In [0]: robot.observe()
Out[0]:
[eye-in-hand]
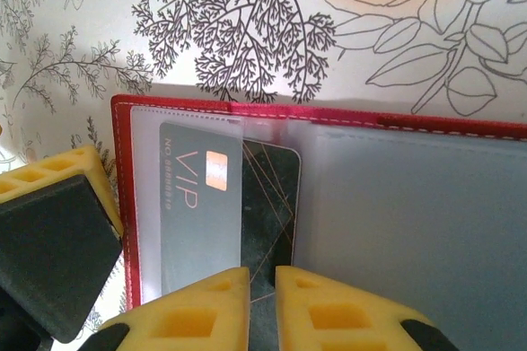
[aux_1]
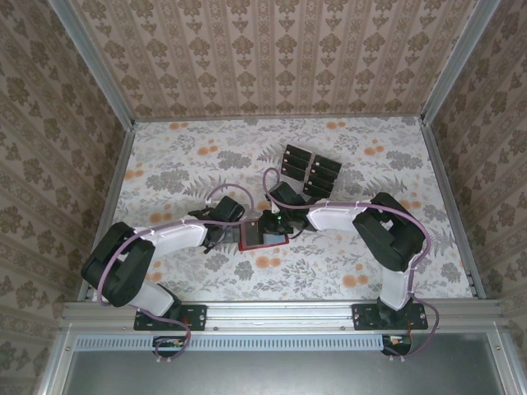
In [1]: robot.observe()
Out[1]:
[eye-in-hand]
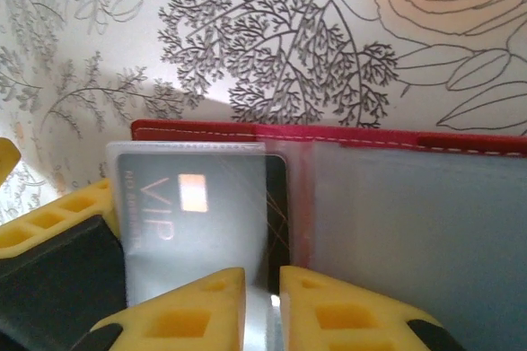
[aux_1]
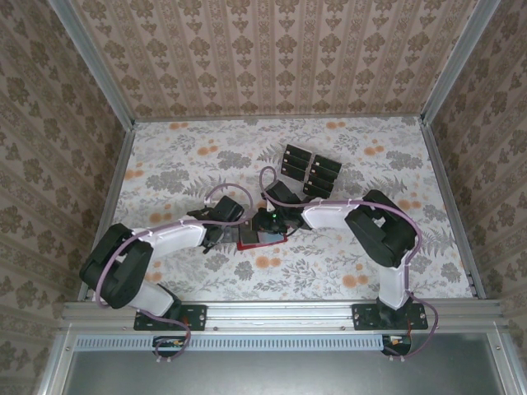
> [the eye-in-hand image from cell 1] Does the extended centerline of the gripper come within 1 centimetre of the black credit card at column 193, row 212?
nope
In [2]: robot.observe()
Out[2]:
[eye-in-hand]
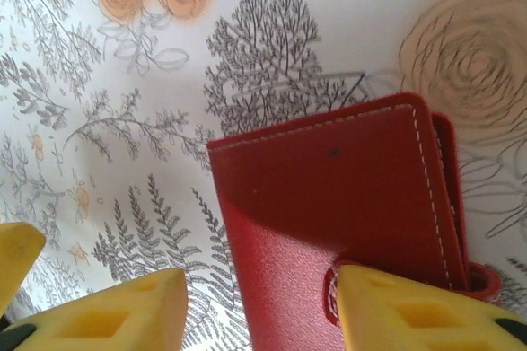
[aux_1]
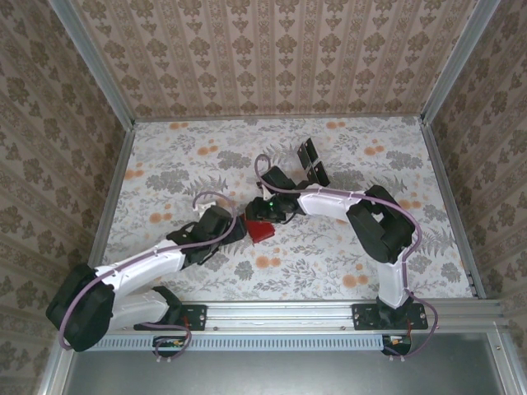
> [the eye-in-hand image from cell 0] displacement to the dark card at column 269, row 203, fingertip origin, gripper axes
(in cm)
0.2 centimetres to the right / 1.5 centimetres up / 1.5 centimetres forward
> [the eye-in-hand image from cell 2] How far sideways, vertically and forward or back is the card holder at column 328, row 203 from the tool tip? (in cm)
1.7 centimetres to the right / 2.0 centimetres up / 0.7 centimetres forward
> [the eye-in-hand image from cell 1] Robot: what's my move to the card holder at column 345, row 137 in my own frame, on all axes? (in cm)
2.0 centimetres to the right / 3.9 centimetres up / 0.6 centimetres forward
